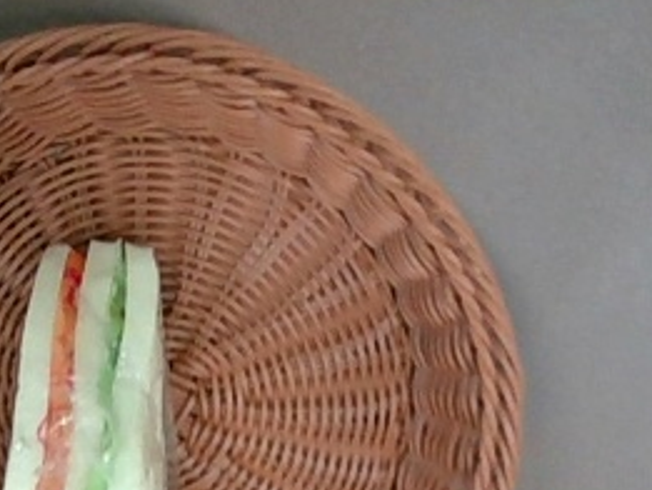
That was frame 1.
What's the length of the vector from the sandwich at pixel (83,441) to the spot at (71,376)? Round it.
about 1 inch
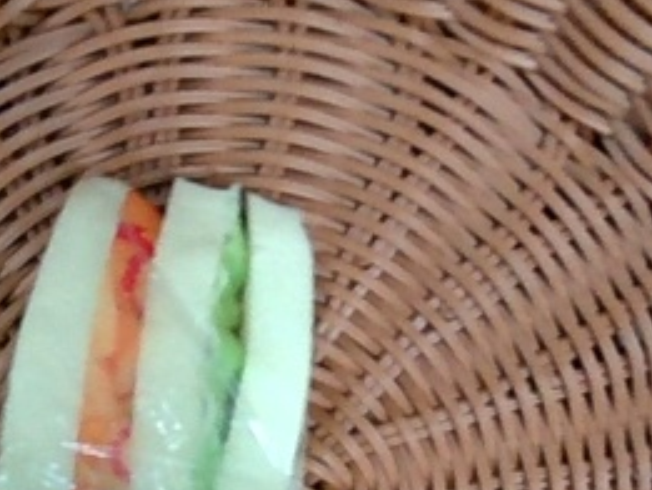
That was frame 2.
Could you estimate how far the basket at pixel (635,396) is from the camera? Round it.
about 8 inches
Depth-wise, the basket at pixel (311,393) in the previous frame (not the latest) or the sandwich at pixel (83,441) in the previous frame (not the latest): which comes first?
the sandwich
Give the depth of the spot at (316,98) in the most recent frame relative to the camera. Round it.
about 8 inches
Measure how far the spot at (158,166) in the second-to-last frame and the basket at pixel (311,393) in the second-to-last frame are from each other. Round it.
about 4 inches
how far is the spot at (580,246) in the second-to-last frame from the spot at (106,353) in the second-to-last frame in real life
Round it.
about 8 inches
